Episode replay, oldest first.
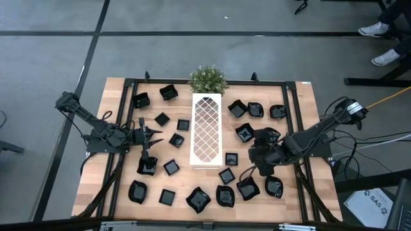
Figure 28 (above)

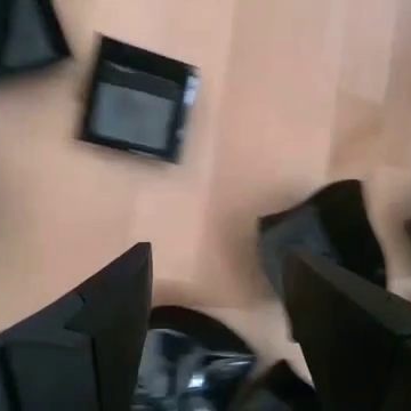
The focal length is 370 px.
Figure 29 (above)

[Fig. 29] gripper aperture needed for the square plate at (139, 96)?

2.3 in

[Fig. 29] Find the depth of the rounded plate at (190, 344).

8.4 in

